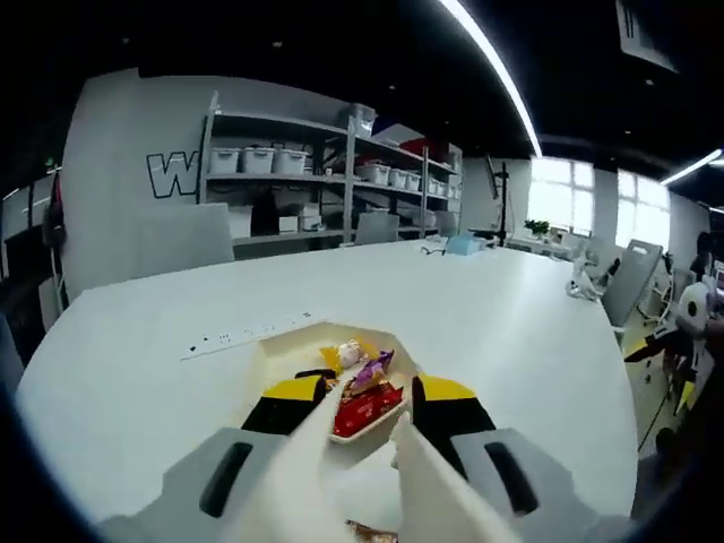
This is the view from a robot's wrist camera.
60 centimetres — is the spot at pixel 270,362 closer than that to the camera? Answer: Yep.
Where in the image can you see any container? Don't guess: give n/a if it isn't shown. Answer: 296,348
distance from camera to the spot at pixel 316,194? Roughly is fine. Don't use digits. Answer: Two hundred seventy-six centimetres.
